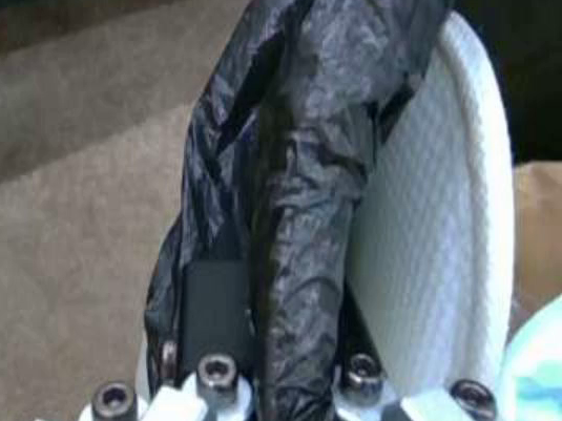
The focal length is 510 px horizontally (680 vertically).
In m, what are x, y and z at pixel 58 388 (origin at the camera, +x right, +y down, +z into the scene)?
(-0.203, 0.122, 0.441)

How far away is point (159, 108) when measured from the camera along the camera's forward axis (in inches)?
24.84

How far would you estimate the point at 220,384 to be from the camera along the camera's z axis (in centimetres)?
9.1

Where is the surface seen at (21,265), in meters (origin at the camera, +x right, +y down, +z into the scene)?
(-0.255, 0.040, 0.474)

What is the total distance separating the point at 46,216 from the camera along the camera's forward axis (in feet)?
1.66

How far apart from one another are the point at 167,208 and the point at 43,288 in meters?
0.15

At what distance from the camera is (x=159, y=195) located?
57.9 cm

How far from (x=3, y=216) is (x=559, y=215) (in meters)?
0.47

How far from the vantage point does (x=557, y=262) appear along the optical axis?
0.21 m

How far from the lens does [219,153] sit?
5.09 inches

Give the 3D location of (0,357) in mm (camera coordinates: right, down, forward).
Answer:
(-253, 99, 429)

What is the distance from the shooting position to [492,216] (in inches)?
4.76

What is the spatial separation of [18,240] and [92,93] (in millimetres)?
176

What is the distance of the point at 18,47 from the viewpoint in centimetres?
58.1

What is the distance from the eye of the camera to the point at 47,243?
0.49 metres

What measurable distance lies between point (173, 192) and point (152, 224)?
4.4cm

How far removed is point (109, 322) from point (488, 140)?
437 mm
